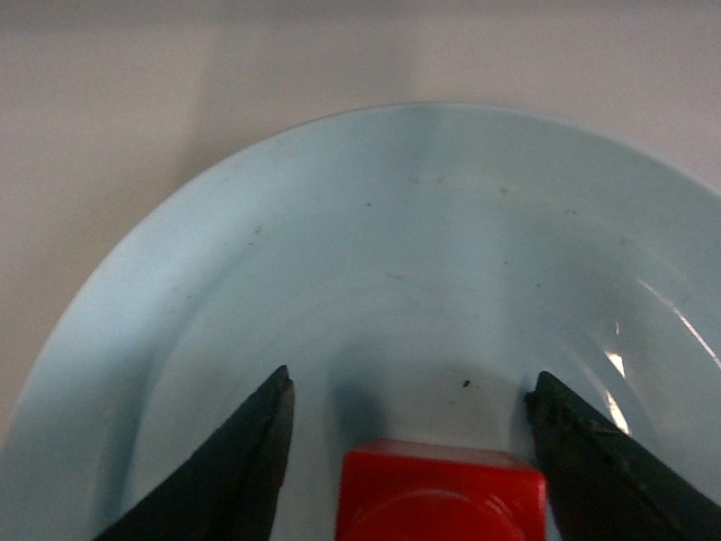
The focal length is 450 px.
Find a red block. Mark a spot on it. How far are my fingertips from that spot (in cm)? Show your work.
Where the fingertips would meet: pixel (407, 380), depth ≈ 10.1 cm
Red block: pixel (442, 496), depth ≈ 7.4 cm
Forward = object depth - fingertip depth = 7.4 - 10.1 = -2.7 cm
Right of the fingertips ≈ 0.3 cm
Down from the fingertips ≈ 1.3 cm
Total distance = sqrt(forward^2 + right^2 + down^2) = sqrt((-2.7)^2 + 0.3^2 + 1.3^2) = 3.0 cm
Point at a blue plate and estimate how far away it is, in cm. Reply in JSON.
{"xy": [338, 224], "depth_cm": 11.9}
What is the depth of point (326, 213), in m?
0.119
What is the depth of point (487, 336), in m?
0.109
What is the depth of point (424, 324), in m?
0.111
